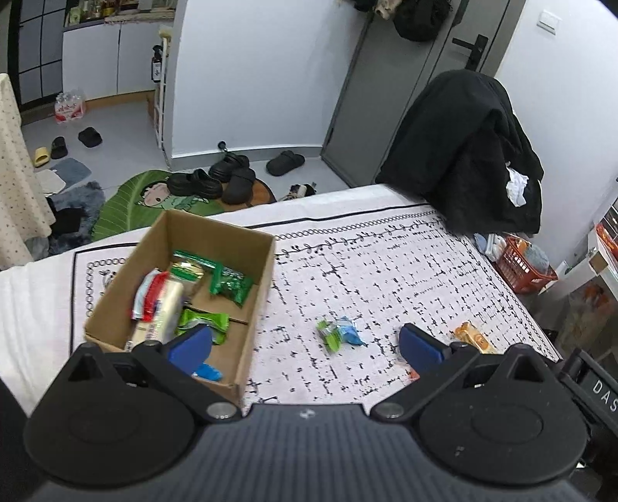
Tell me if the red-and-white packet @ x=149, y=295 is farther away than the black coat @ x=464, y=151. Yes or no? No
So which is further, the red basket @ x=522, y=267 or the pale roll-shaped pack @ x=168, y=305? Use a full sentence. Of the red basket @ x=522, y=267 and the pale roll-shaped pack @ x=168, y=305, the more distant from the viewpoint is the red basket.
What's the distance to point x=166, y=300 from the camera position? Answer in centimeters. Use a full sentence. The range from the camera to point x=166, y=300 is 29.4 cm.
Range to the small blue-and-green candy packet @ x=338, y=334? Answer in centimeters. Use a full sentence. The range from the camera to the small blue-and-green candy packet @ x=338, y=334 is 34.1 cm.
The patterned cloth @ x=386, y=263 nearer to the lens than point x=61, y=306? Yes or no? No
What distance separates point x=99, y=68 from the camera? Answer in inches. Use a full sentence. Point x=99, y=68 lies at roughly 53.3 in from the camera.
